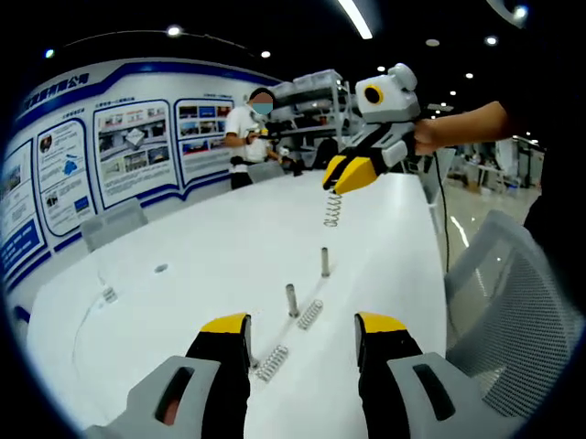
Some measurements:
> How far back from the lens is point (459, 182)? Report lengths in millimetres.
Roughly 3616 millimetres
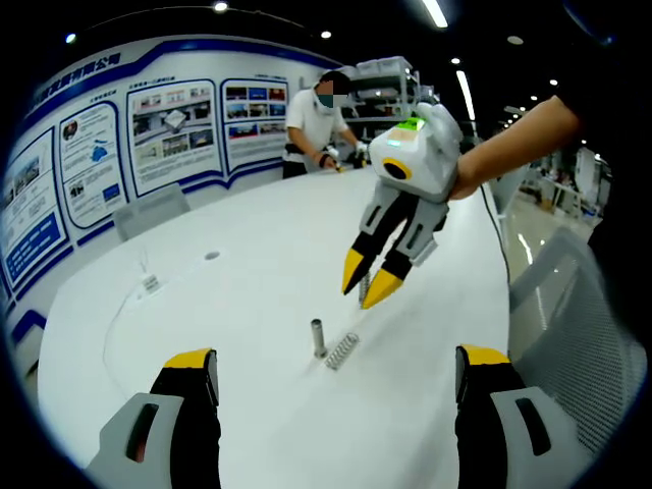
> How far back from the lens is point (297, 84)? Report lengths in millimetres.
Roughly 2313 millimetres
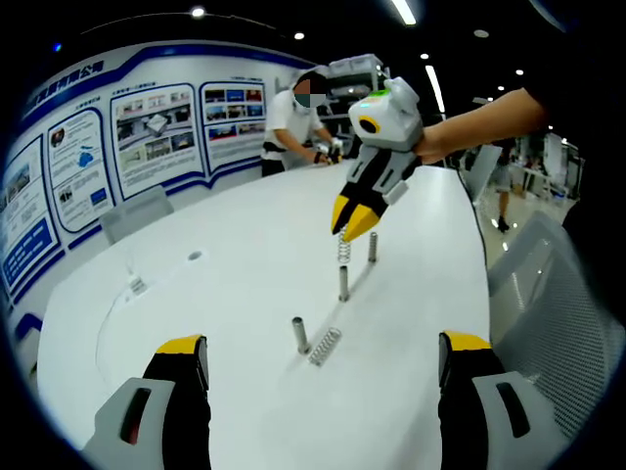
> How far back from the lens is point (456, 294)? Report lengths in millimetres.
Roughly 274 millimetres
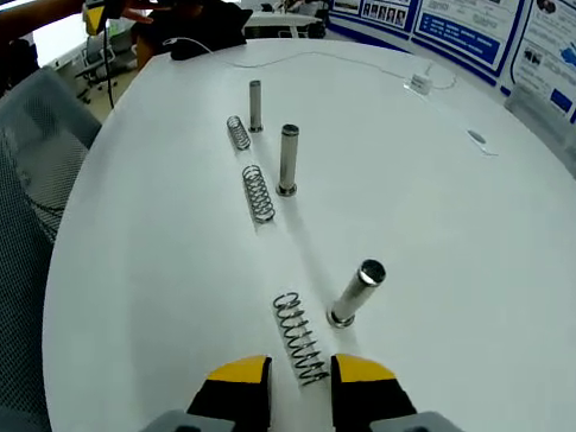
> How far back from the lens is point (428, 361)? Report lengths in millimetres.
Roughly 117 millimetres
